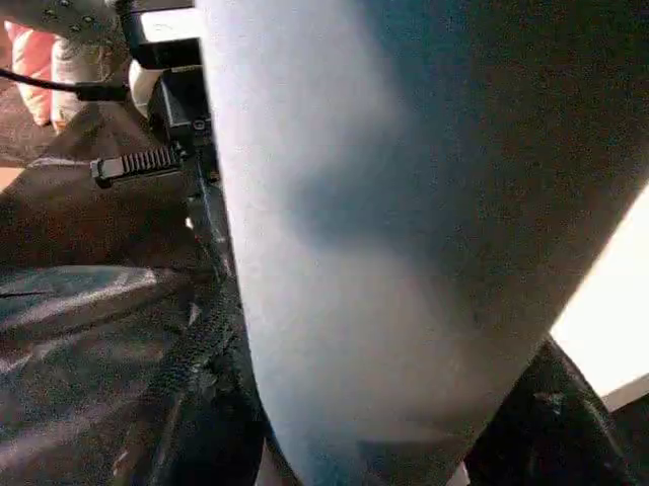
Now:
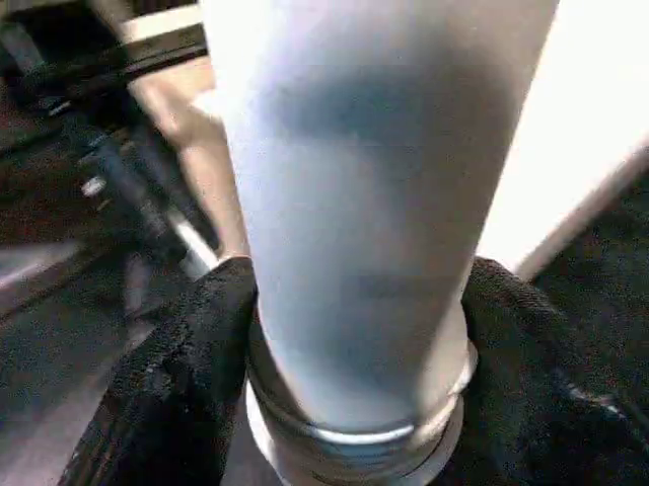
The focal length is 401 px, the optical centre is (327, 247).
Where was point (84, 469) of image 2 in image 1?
on the gripper
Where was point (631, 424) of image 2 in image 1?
on the gripper
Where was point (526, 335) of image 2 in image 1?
on the gripper
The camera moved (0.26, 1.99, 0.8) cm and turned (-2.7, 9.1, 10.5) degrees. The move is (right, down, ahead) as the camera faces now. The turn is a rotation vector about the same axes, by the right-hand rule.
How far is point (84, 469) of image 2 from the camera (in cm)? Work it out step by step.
In image 1: it moves with the camera, so can't triangulate
Estimated depth ≈ 5.3 cm
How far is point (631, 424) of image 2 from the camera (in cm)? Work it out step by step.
In image 1: it moves with the camera, so can't triangulate
Estimated depth ≈ 5.4 cm
